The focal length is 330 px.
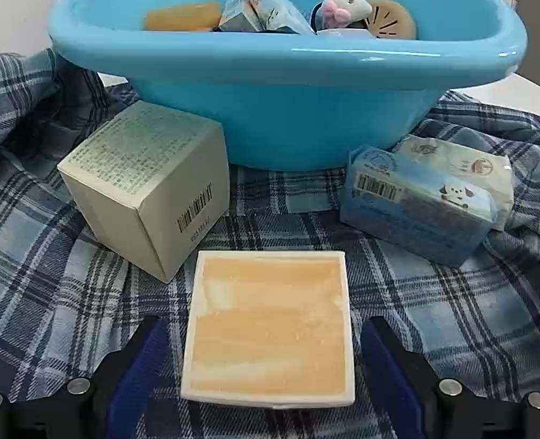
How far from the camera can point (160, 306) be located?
145 mm

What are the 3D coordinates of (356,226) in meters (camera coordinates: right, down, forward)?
(0.047, 0.003, 0.173)

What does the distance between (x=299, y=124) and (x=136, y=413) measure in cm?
13.0

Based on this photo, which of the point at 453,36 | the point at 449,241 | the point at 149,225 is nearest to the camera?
the point at 149,225

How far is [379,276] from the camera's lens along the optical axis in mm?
155

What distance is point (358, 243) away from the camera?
16.8 centimetres

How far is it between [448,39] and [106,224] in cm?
25.9

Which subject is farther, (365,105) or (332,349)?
(365,105)

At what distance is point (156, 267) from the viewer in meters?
0.141

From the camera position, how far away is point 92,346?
0.125m

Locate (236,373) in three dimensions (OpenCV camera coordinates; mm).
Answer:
(-10, 45, 88)

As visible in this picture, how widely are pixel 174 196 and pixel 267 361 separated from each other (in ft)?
0.246

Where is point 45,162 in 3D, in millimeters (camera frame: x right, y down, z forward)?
(-165, -44, 198)

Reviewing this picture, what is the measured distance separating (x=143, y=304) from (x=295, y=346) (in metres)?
0.087

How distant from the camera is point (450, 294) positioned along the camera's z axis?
0.478ft

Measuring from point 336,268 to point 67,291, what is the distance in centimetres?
12.6

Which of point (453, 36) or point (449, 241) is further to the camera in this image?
point (453, 36)

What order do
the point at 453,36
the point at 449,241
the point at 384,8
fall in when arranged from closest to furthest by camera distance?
the point at 449,241 < the point at 453,36 < the point at 384,8

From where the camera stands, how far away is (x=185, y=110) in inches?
5.76

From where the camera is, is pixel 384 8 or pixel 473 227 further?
pixel 384 8

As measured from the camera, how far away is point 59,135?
20.8 centimetres

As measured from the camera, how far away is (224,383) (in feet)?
0.282

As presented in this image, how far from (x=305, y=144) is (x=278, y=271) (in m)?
0.082
